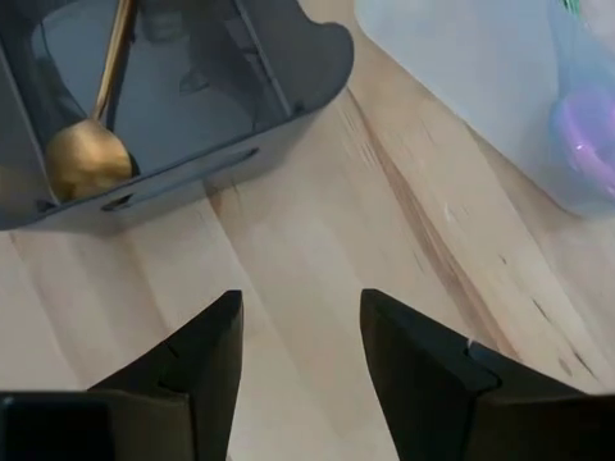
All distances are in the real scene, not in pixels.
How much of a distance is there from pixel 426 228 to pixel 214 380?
6.45 inches

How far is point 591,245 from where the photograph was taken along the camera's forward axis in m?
0.23

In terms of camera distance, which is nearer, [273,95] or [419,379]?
[419,379]

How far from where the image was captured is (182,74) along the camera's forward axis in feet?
0.68

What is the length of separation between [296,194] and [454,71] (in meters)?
0.11

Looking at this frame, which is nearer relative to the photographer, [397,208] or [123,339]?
[123,339]

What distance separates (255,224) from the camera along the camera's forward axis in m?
0.20

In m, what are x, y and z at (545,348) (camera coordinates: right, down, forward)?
(0.115, 0.058, 0.212)

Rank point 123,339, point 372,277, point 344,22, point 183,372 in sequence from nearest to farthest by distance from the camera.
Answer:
point 183,372, point 123,339, point 372,277, point 344,22

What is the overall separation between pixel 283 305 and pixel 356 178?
7.3 cm

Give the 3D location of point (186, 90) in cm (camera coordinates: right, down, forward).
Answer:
(-6.1, -7.1, 20.5)

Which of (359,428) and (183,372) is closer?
(183,372)

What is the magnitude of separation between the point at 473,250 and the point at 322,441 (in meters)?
0.12

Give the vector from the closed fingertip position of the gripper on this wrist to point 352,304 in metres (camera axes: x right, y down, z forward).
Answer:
(0.021, 0.016, 0.092)

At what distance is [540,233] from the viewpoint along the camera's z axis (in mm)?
222

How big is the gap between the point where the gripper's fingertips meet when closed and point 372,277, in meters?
0.10

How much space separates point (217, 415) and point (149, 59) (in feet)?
0.62

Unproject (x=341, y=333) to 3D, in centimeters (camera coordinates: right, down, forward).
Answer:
(1.6, 4.9, 19.8)

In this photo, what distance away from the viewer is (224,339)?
7.6 centimetres

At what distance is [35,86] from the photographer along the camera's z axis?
19.3 cm

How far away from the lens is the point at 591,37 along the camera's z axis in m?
0.24

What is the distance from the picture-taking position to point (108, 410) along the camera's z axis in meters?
0.03

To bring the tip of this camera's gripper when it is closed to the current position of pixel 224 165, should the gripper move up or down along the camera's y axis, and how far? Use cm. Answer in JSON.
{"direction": "up", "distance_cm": 4.4}

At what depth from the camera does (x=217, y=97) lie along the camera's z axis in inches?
8.14

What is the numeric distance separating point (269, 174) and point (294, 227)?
0.03 m

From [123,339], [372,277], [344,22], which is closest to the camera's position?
[123,339]

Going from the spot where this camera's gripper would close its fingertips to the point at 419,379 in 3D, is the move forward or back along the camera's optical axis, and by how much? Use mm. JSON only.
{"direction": "back", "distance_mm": 31}
